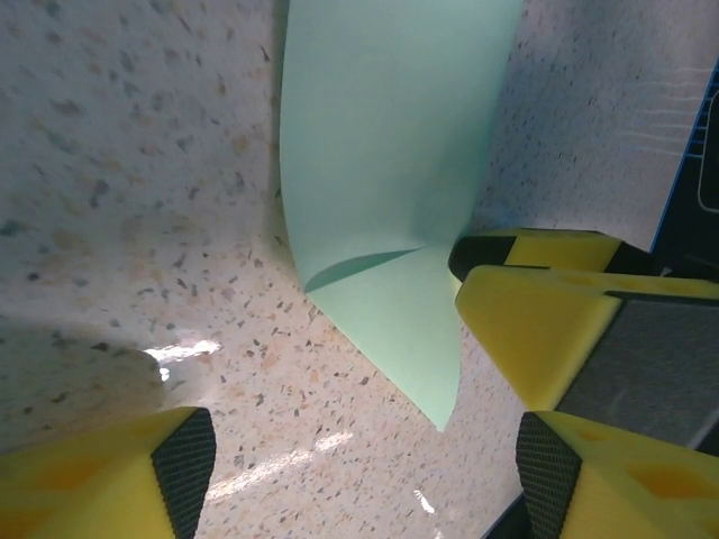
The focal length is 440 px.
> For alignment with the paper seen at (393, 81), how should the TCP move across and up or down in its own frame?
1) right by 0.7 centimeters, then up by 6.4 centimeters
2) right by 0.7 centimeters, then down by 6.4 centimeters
1)
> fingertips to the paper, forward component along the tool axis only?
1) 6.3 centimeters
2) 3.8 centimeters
1)
